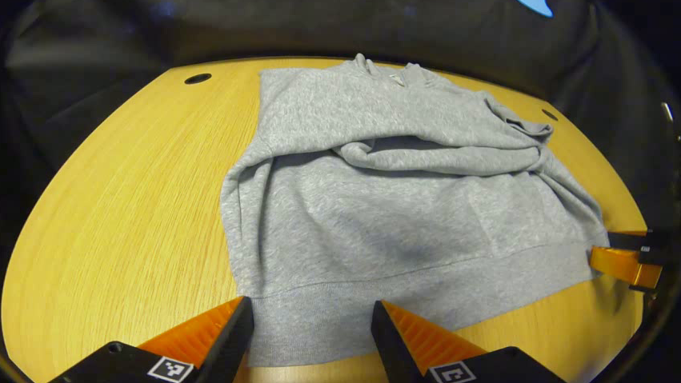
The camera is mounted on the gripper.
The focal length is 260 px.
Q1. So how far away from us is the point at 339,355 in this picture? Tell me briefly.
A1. Roughly 12.2cm from the viewpoint.

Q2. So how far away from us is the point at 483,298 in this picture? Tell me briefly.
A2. Roughly 15.0cm from the viewpoint.

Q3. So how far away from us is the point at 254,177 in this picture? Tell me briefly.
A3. Roughly 19.3cm from the viewpoint.

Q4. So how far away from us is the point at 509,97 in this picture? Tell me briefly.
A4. Roughly 47.5cm from the viewpoint.

